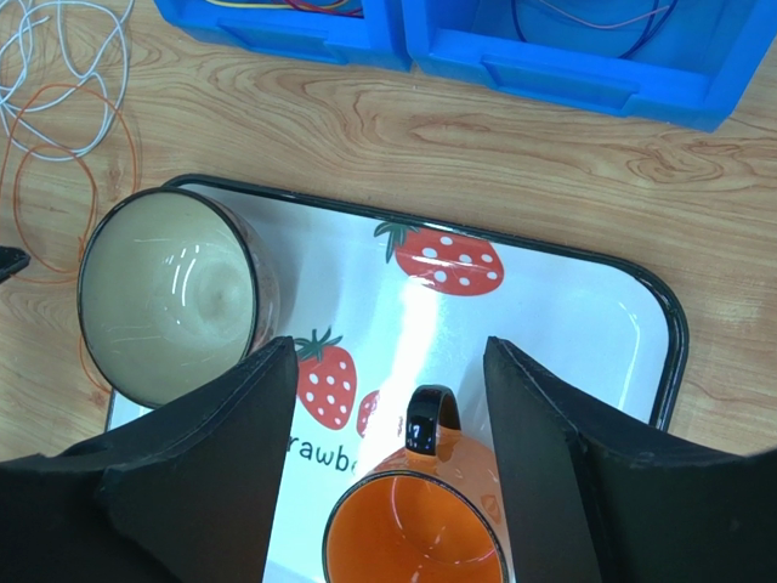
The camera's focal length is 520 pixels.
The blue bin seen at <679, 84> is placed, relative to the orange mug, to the right in this shot.
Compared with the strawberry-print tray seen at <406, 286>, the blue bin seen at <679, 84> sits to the right in the photo.
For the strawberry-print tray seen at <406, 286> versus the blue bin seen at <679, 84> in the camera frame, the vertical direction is down.
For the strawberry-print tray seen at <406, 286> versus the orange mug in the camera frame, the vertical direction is up.
